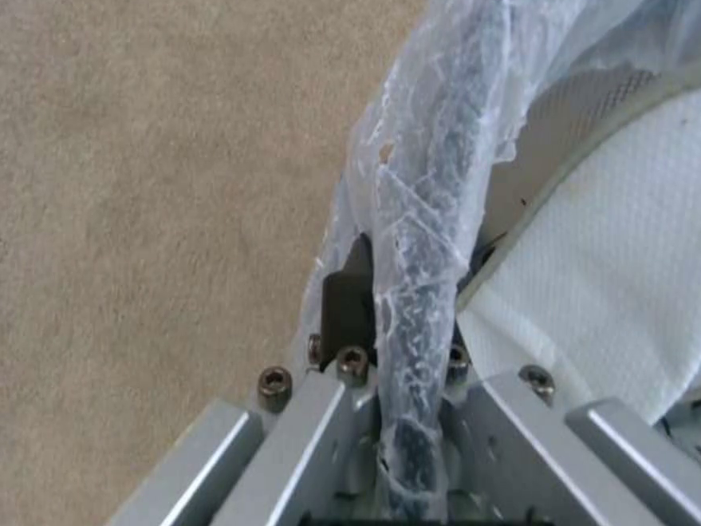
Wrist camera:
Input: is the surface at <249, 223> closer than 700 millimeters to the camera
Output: Yep.
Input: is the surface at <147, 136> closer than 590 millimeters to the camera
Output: Yep.
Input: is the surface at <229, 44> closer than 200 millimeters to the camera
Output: Nope.
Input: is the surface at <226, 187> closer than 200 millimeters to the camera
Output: Nope.
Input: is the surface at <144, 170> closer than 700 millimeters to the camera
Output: Yep.
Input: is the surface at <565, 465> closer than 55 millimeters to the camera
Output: Nope.
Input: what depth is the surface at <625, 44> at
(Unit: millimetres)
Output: Roughly 163 millimeters.
